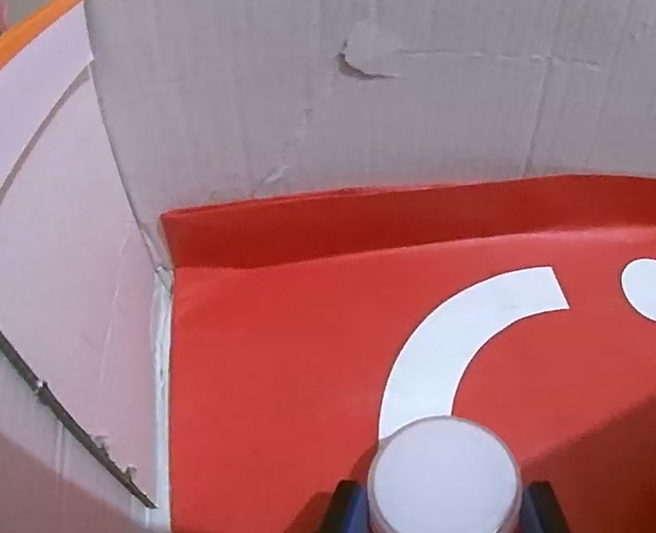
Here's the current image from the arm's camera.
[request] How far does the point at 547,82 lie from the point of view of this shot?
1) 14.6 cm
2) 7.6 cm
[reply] 1
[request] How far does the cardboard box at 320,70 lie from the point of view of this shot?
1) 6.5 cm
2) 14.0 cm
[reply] 2
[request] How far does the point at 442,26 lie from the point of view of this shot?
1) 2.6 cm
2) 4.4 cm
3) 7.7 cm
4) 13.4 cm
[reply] 4
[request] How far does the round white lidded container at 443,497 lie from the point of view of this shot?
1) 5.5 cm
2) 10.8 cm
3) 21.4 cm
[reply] 2
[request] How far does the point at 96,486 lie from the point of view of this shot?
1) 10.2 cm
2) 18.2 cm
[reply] 1
